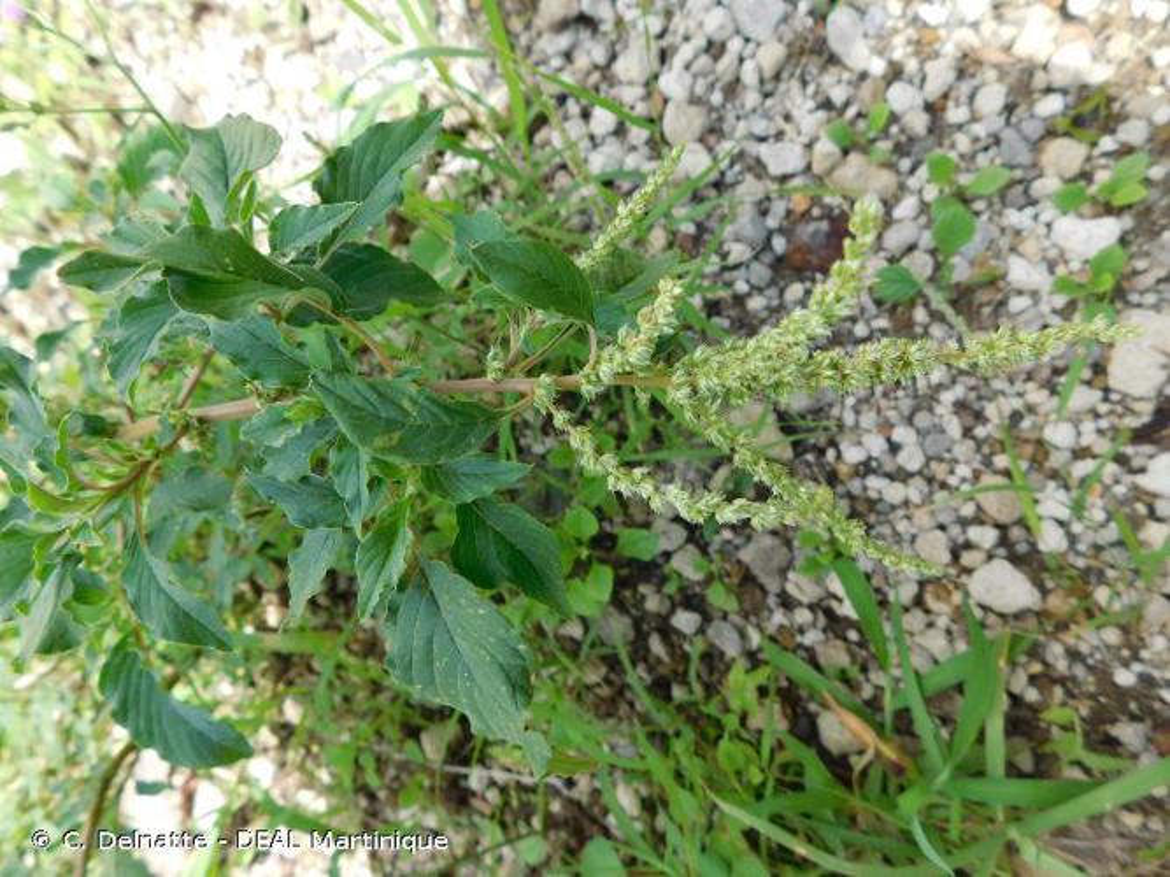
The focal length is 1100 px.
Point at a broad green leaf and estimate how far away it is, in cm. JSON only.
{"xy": [404, 418], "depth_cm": 26.6}
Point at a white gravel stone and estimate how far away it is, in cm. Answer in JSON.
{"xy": [1004, 588], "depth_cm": 40.2}
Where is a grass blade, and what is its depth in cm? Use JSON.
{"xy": [863, 607], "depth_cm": 39.5}
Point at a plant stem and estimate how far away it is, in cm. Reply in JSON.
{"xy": [434, 386], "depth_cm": 30.6}
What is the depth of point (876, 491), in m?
0.421
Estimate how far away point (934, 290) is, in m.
0.411
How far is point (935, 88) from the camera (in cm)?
41.5
